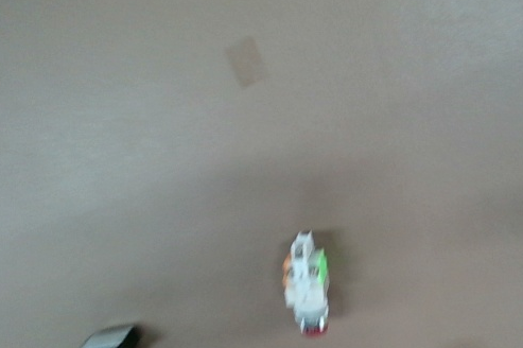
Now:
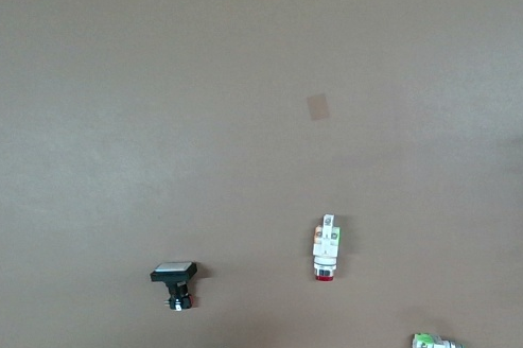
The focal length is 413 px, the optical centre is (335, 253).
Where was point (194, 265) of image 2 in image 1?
[133, 333]
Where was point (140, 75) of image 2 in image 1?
out of view
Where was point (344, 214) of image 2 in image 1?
[326, 228]
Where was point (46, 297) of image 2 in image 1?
out of view
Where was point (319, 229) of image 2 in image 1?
[289, 265]
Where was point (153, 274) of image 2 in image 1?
out of view
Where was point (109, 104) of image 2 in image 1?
out of view
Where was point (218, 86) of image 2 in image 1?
[83, 62]
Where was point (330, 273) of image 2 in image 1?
[320, 323]
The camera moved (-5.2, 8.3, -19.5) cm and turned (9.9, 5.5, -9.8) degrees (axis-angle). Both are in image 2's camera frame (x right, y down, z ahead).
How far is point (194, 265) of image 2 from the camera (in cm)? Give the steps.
Match in image 1: (133, 333)
Lens distortion: small
With the camera's turn undone = (133, 333) rotated by (-9.9, -5.5, 9.8) degrees = (52, 373)
Parallax in x = 52 - 194 = -142 px
Pixels from centre = 52 - 335 = -283 px
Depth = (focal length · move right - pixels from centre · move ahead) / parallax = (413 · (-5.2) - (-283) · (-19.5)) / (-142) = (-2147.6 - 5518.5) / (-142) = -7666.1 / (-142) = 54.0 cm
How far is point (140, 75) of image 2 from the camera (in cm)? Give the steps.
Match in image 1: out of view, so can't triangulate
Estimated depth ≈ 51.0 cm
